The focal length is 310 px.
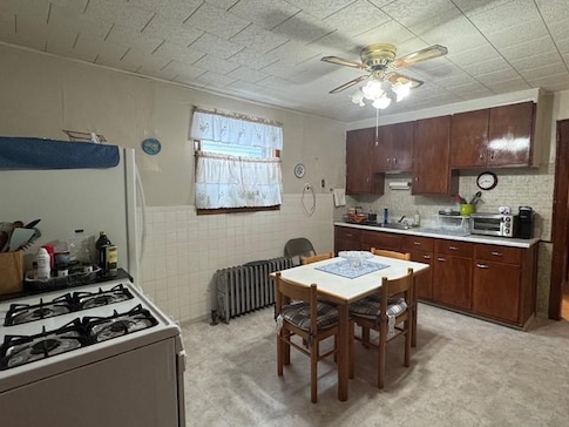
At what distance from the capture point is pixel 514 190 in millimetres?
3385

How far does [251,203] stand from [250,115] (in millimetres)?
1021

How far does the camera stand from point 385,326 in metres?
2.17

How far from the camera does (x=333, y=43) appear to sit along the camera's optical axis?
84.3 inches

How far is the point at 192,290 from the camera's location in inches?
130

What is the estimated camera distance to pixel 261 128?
12.1ft

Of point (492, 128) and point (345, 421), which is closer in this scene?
point (345, 421)

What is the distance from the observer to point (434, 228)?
13.1 feet

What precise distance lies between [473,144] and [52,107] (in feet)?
13.3

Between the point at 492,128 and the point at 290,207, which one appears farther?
the point at 290,207

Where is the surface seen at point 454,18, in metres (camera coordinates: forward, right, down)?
(1.79, 1.03, -1.17)

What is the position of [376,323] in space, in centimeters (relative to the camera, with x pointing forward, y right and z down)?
(225, 68, 81)

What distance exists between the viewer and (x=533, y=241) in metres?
3.06

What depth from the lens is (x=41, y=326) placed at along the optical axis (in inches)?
49.8

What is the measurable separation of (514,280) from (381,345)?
1.81 metres

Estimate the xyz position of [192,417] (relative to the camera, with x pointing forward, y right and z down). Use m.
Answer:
(1.98, -0.56, 1.27)

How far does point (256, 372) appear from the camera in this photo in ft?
7.94

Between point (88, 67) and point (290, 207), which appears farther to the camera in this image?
point (290, 207)

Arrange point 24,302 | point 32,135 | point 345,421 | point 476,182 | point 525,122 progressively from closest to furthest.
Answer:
point 24,302, point 345,421, point 32,135, point 525,122, point 476,182

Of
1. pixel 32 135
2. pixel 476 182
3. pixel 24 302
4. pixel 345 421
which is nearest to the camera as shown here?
pixel 24 302

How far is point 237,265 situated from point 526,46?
3.26 m

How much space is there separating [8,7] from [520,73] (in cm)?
374

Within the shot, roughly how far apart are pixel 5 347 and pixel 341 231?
3.92 m
